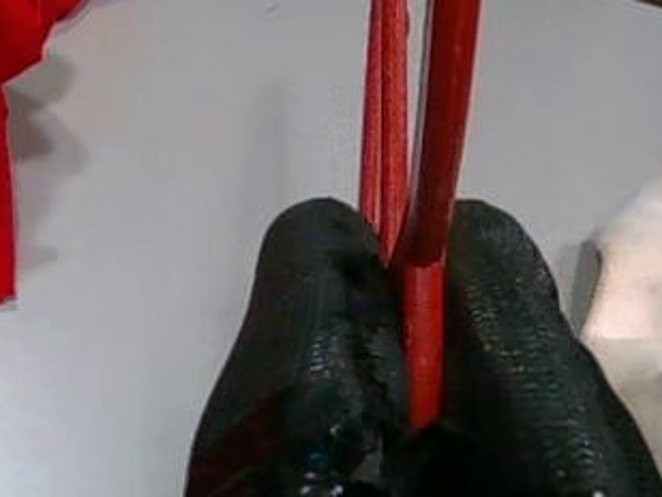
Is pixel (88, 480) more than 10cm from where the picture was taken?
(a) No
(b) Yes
(b)
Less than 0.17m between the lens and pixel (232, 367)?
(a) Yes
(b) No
(a)
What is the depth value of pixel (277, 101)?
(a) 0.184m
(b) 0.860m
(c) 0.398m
(c)
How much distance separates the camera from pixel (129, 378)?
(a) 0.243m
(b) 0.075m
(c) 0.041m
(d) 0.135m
(a)
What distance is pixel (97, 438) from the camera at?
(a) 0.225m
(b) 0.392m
(a)
